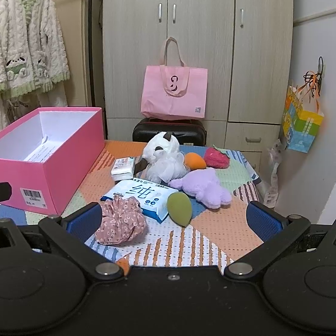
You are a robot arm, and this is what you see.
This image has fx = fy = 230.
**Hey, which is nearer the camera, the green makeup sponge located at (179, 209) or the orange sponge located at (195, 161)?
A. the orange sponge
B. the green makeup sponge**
B. the green makeup sponge

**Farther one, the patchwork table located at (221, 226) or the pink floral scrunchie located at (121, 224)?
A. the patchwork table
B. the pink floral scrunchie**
A. the patchwork table

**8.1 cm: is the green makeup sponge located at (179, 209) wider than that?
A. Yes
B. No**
B. No

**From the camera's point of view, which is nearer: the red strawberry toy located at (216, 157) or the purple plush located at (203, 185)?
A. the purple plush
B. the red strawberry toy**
A. the purple plush

